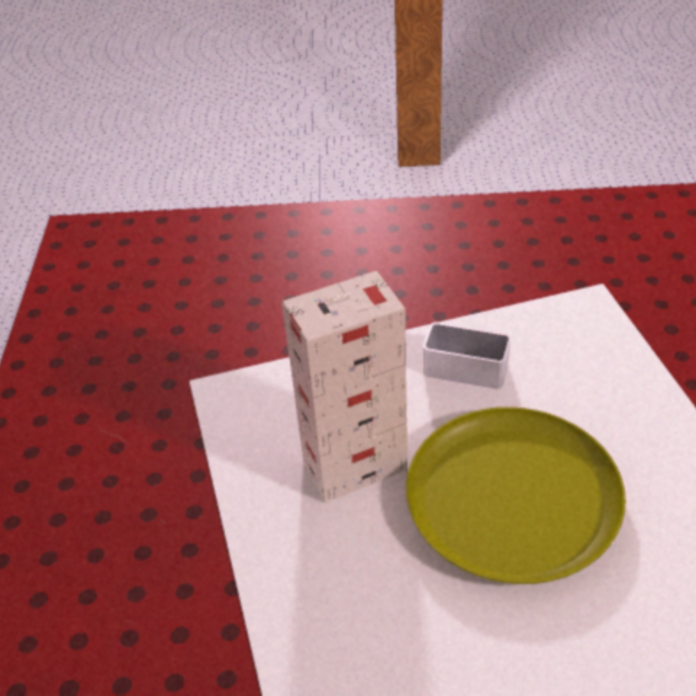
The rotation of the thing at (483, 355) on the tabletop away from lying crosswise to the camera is 17 degrees.
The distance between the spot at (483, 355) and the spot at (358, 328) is 25cm.
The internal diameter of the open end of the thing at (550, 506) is 17cm.
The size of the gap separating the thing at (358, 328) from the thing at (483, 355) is 8cm.
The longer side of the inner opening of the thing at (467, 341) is 7cm.
